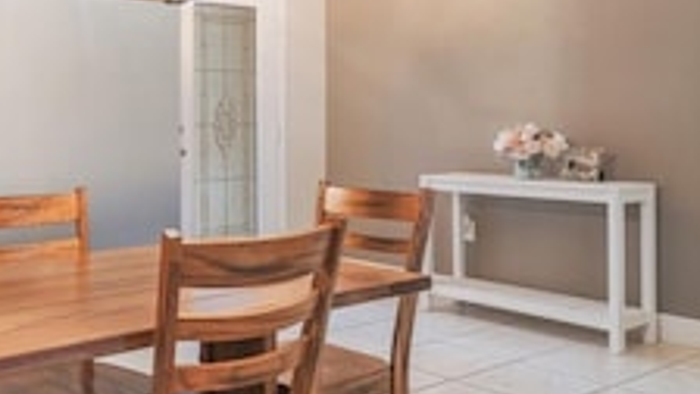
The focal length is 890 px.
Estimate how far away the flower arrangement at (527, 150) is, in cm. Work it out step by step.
Endpoints: (492, 150), (570, 150)
True size ≈ 41.6 cm
Apparent size = 570 - 492 = 78 px
Distance from the camera = focal length × true size / apparent size = 890 × 41.6 / 78 = 474.7 cm
